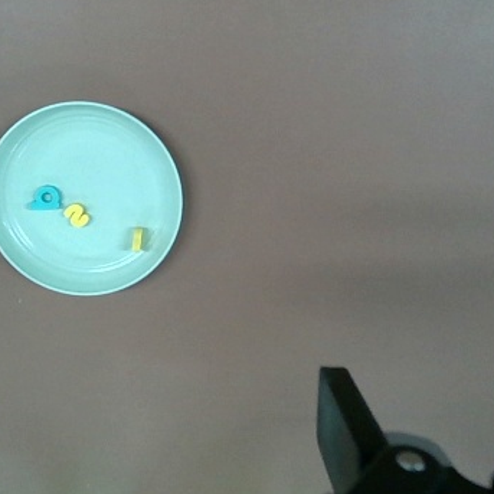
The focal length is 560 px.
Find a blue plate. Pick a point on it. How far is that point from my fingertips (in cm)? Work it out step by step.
Where the fingertips would meet: at (159, 379), depth ≈ 16.4 cm
Blue plate: at (75, 159), depth ≈ 56.4 cm
Ahead = object depth - fingertip depth = 56.4 - 16.4 = 40.0 cm
Right of the fingertips ≈ -11.2 cm
Down from the fingertips ≈ -7.7 cm
Straight-line distance = sqrt(ahead^2 + right^2 + down^2) = sqrt(40.0^2 + (-11.2)^2 + (-7.7)^2) = 42.2 cm
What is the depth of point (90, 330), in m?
0.609
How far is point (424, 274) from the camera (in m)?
0.593
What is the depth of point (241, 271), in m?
0.593
